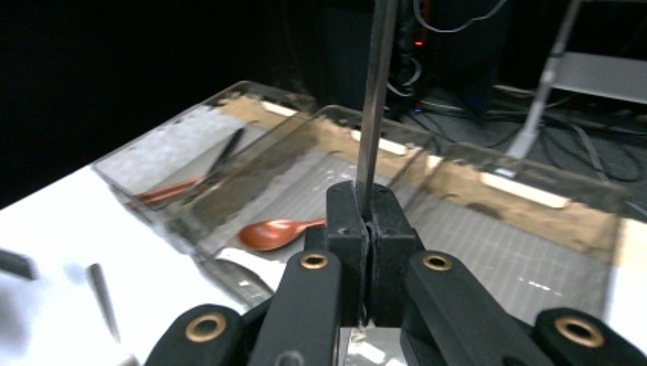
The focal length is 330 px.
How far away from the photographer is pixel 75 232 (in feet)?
1.411

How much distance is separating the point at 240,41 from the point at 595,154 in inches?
60.89

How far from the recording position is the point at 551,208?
33.6 centimetres

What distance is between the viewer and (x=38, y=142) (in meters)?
0.664

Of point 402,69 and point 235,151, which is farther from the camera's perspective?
point 402,69

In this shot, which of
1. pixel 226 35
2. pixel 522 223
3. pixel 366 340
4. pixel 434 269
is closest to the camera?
pixel 434 269

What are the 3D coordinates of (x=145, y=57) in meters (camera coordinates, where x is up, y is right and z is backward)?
(0.343, -0.483, -0.897)

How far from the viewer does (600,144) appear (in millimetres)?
1437

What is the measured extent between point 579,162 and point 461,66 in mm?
639

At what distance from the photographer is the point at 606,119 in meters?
1.526

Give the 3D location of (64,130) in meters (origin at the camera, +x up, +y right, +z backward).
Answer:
(0.113, -0.557, -0.709)

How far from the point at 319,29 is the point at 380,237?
1.424 m

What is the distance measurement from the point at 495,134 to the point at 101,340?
1.663 metres

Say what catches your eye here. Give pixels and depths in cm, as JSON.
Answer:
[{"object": "thin dark utensil", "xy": [374, 92], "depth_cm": 7.8}]

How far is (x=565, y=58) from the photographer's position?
1.348 m

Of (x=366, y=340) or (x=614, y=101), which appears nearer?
(x=366, y=340)

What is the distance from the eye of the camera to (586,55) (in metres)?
1.319

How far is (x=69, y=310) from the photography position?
344 mm
